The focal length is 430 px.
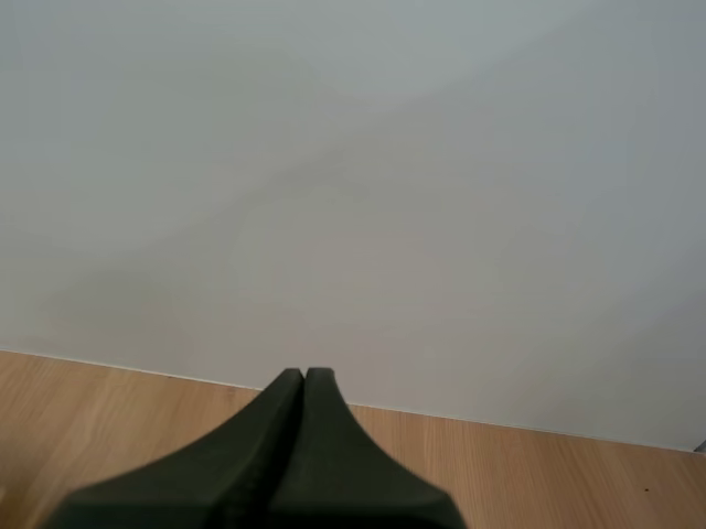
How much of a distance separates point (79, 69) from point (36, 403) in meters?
0.337

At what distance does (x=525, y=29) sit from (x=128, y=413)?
1.551 feet

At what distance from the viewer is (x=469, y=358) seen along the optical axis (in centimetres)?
41.7

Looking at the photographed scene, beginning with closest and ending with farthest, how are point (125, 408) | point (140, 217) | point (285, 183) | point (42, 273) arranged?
point (285, 183)
point (140, 217)
point (42, 273)
point (125, 408)

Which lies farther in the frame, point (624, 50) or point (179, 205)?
point (179, 205)

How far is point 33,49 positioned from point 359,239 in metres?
0.246

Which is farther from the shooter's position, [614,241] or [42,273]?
[42,273]

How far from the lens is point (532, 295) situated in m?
0.363

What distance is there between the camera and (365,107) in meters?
0.275

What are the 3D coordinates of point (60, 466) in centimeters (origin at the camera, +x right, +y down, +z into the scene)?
(-26.6, 17.8, 38.1)

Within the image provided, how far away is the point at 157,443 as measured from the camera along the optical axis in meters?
0.410

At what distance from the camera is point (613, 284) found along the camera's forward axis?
1.145 feet

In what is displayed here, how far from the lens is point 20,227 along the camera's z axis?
0.356 m

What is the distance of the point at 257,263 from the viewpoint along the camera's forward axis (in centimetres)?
36.2

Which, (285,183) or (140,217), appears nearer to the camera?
(285,183)

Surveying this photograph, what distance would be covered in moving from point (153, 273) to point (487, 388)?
1.128 feet

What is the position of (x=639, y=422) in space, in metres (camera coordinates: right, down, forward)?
(0.309, 0.168, 0.461)

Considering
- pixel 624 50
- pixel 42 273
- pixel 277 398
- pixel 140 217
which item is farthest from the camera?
pixel 42 273

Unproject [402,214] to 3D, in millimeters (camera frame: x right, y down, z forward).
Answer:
(35, -41, 322)

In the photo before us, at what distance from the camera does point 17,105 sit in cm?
28.9

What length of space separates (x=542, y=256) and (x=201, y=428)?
360mm

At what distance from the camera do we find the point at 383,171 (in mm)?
301

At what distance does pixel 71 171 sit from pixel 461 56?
289mm
